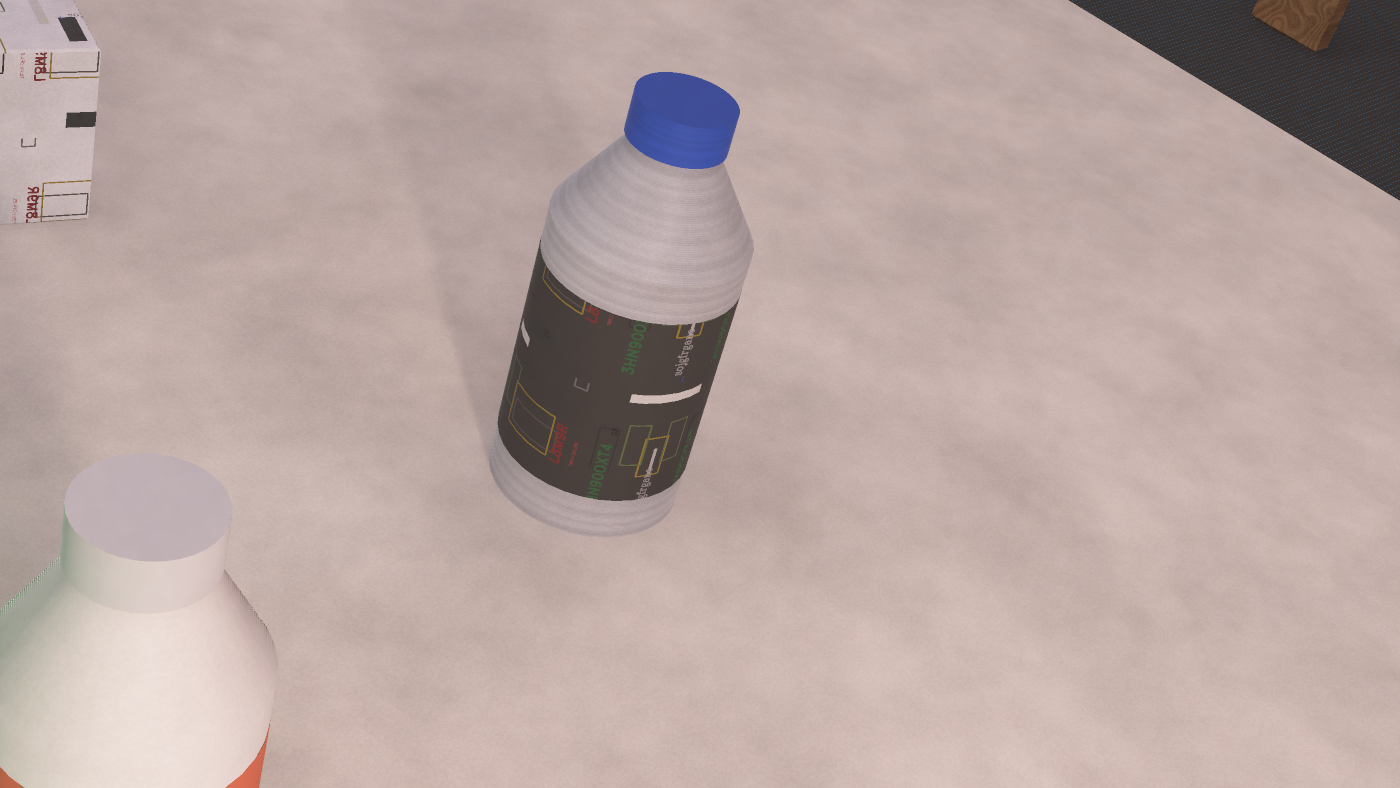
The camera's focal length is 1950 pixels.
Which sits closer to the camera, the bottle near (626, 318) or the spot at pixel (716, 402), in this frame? bottle near (626, 318)
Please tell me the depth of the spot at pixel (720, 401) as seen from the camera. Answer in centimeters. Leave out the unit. 66.6
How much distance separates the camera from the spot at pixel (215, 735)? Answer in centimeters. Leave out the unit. 37.0
